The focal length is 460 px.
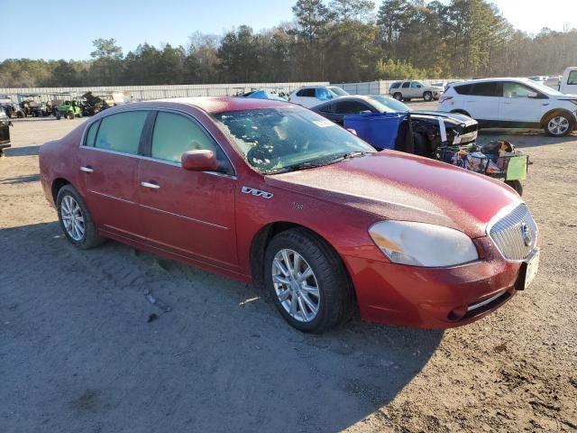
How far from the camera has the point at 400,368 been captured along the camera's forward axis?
2814 mm

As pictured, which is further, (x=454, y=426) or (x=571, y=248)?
(x=571, y=248)

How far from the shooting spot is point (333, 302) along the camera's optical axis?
2.93m

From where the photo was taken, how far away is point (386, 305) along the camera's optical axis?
109 inches

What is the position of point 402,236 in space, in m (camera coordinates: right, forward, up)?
(0.66, 2.66, -0.12)

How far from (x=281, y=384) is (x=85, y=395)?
1.14 m

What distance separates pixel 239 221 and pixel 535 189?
593 centimetres

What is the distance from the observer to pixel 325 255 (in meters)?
2.93

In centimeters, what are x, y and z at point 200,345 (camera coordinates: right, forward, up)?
(-60, 314, -88)

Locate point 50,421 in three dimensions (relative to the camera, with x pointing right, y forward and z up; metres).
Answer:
(-1.27, 2.46, -1.10)

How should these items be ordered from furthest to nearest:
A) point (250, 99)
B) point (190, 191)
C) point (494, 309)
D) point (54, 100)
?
point (54, 100)
point (250, 99)
point (190, 191)
point (494, 309)

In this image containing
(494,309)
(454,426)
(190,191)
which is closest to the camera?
(454,426)

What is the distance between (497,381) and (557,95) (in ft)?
43.3

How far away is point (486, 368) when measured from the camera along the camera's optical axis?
278 cm

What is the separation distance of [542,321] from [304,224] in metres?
1.87

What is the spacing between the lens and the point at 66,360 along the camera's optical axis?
301cm

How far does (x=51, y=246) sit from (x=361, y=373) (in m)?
4.01

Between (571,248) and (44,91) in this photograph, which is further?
(44,91)

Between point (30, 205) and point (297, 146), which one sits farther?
point (30, 205)

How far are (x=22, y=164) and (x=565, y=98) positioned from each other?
48.6ft

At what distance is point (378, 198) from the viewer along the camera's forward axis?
2916 millimetres

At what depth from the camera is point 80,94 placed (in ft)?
162

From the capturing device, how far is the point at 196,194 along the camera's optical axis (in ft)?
11.7
